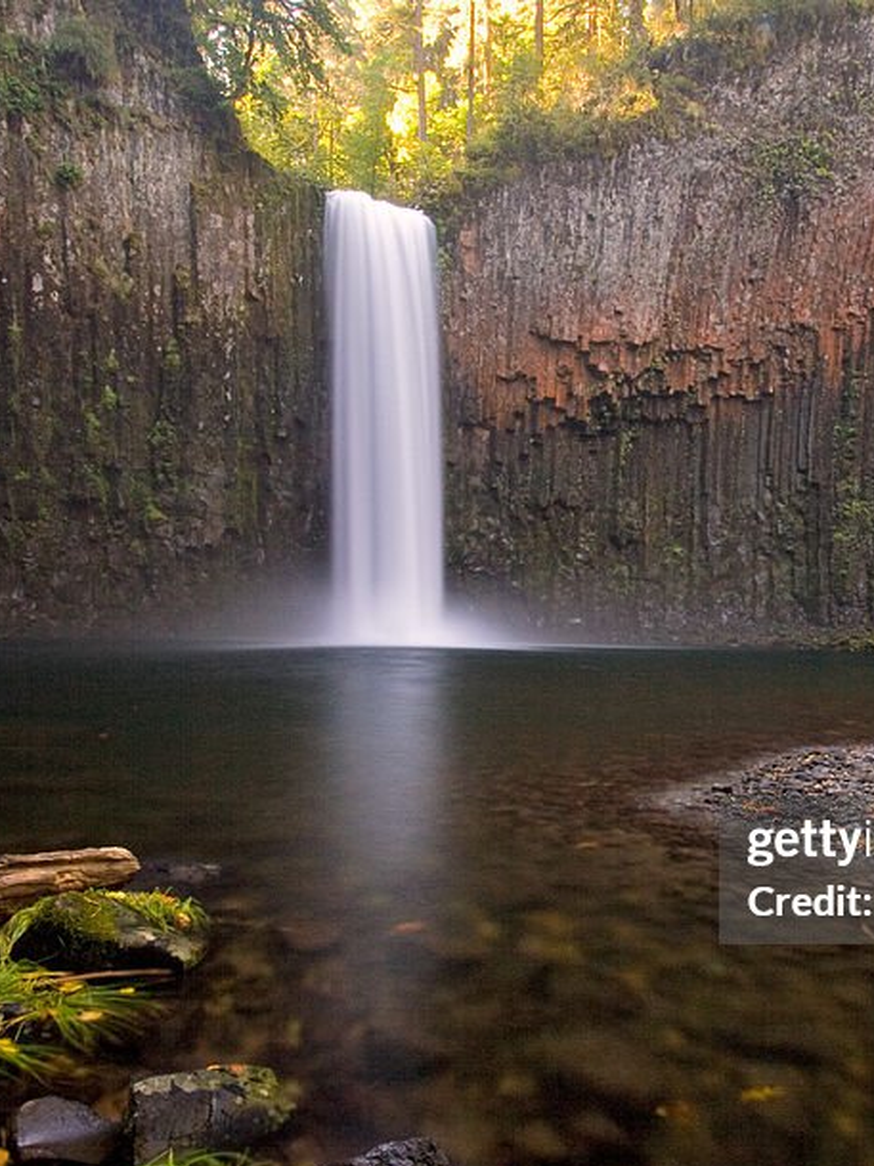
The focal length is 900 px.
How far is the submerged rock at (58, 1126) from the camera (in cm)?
219.3
